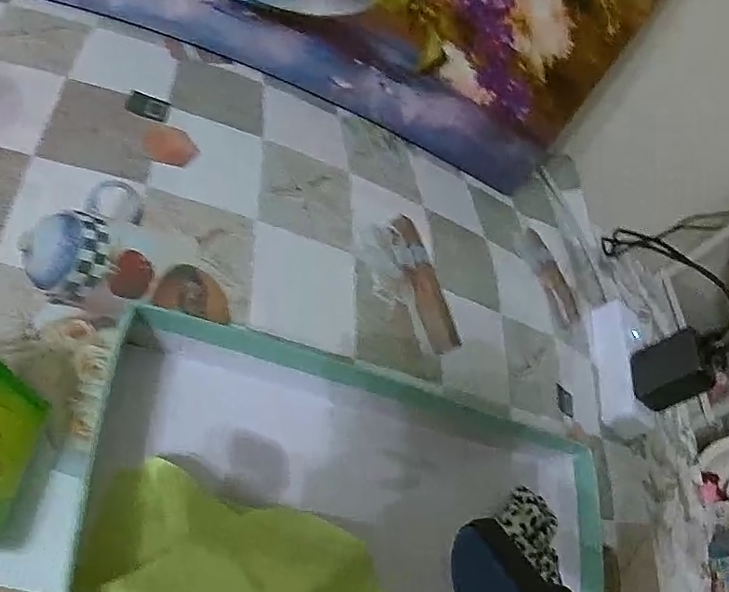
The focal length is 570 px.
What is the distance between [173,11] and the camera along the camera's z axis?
1.127ft

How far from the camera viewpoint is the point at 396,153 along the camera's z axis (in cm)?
43.1

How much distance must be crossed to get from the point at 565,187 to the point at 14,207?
527 mm

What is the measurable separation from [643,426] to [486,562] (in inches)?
16.26

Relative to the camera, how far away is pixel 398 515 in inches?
10.52

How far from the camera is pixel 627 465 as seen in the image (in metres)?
0.438

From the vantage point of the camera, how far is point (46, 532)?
0.564 ft

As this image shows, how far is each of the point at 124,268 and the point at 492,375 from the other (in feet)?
0.778

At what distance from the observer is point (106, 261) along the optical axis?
0.243m

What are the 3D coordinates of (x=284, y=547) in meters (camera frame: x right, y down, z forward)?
(-0.028, 0.099, 0.208)

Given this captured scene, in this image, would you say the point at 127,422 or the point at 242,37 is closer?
the point at 127,422

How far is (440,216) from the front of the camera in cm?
41.7

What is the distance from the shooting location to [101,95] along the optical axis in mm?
292

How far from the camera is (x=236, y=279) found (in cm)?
28.1

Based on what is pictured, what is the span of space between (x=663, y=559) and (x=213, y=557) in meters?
0.424

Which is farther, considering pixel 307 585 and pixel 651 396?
pixel 651 396

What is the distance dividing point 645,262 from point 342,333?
0.547m

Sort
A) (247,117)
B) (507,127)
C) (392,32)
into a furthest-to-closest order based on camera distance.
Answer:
(507,127) → (392,32) → (247,117)

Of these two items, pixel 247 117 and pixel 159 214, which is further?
pixel 247 117

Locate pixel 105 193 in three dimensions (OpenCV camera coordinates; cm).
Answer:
(-12.6, -5.4, 26.1)

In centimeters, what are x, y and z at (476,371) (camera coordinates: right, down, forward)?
(7.2, 4.6, 35.7)

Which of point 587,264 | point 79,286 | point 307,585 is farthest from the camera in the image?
point 587,264

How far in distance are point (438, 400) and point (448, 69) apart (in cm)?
26.3
